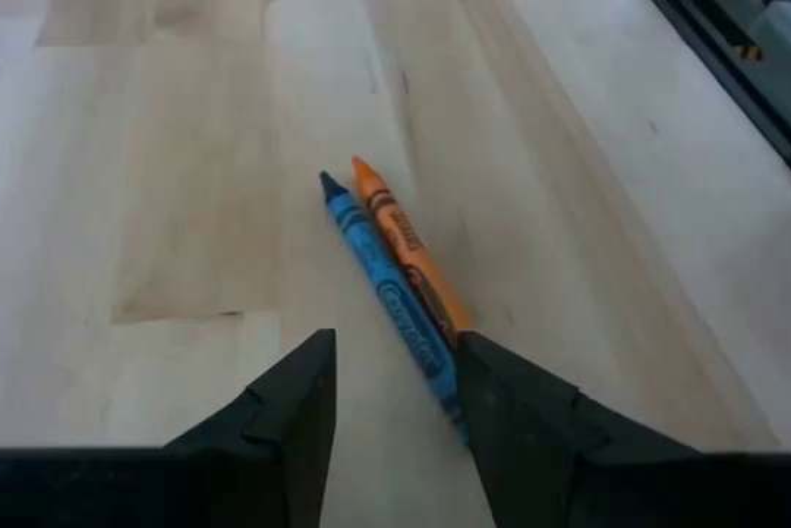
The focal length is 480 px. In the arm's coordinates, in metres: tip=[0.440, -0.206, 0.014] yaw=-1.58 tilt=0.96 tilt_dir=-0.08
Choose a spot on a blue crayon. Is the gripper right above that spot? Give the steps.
Blue crayon: at (384, 283)
Spot straight below the gripper: (390, 374)
Offset right in the picture: about -0.001 m
Offset up in the picture: about 0.024 m
Picture right, in the arm's axes = (cos(yaw), sin(yaw)) = (cos(-1.58), sin(-1.58)) = (-0.009, -1.000)
Picture up, in the arm's axes = (-sin(yaw), cos(yaw)) = (1.000, -0.009)
Move = offset right * picture right + offset up * picture up = -0.001 * (-0.009, -1.000) + 0.024 * (1.000, -0.009) = (0.024, 0.001) m
Target = tip + move = (0.440, -0.206) + (0.024, 0.001) = (0.464, -0.205) m
Length of the move = sqrt(0.024^2 + 0.001^2) = 0.024 m
Lined up (within 0.02 m)? 0.024 >= 0.02, so no
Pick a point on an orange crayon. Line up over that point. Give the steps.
Orange crayon: at (409, 254)
Spot straight below the gripper: (390, 374)
Offset right in the picture: about 0.006 m
Offset up in the picture: about 0.033 m
Picture right, in the arm's axes = (cos(yaw), sin(yaw)) = (cos(-1.58), sin(-1.58)) = (-0.009, -1.000)
Picture up, in the arm's axes = (-sin(yaw), cos(yaw)) = (1.000, -0.009)
Move = offset right * picture right + offset up * picture up = 0.006 * (-0.009, -1.000) + 0.033 * (1.000, -0.009) = (0.033, -0.006) m
Target = tip + move = (0.440, -0.206) + (0.033, -0.006) = (0.473, -0.212) m
Length of the move = sqrt(0.033^2 + (-0.006)^2) = 0.034 m
Already lined up (within 0.02 m)? 0.034 >= 0.02, so no
